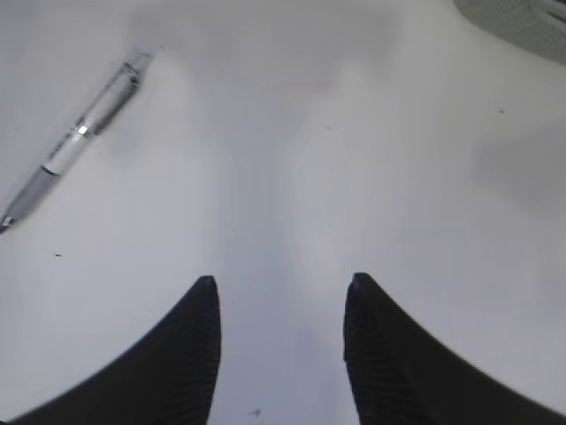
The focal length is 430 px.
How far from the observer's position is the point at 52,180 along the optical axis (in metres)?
0.285

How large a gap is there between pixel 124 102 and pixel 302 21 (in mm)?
124

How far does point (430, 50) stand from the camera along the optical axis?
27.4 cm

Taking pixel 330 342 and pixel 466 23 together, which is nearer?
pixel 466 23

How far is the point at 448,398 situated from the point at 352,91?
23.5 cm

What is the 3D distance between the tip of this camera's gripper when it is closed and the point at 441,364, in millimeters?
54

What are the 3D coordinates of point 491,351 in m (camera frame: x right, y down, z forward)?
(0.141, 0.106, 0.298)

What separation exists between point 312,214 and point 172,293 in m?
0.109

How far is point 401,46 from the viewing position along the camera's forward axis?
0.274 meters

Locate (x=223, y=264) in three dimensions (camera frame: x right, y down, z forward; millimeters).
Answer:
(-41, 46, 294)

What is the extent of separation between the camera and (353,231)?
28.9 cm

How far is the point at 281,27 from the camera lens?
27.5 cm

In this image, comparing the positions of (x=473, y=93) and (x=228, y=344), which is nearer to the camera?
(x=473, y=93)

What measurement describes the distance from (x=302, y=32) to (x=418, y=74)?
7.8 cm

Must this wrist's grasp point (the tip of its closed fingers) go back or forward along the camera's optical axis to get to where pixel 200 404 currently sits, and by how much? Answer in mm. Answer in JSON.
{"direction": "back", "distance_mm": 26}

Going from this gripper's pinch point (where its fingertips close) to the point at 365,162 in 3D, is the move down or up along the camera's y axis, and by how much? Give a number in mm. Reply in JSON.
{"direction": "up", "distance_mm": 47}

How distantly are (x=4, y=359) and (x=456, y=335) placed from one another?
0.313m

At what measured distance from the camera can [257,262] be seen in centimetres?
29.3

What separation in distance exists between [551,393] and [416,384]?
0.304m

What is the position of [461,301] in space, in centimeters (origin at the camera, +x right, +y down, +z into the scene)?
(11.9, 7.1, 29.4)

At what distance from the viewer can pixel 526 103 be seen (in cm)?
27.7

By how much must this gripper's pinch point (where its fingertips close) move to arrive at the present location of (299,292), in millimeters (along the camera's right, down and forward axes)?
(11, 40, 174)

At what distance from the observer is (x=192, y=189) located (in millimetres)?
288

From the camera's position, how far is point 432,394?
66 millimetres
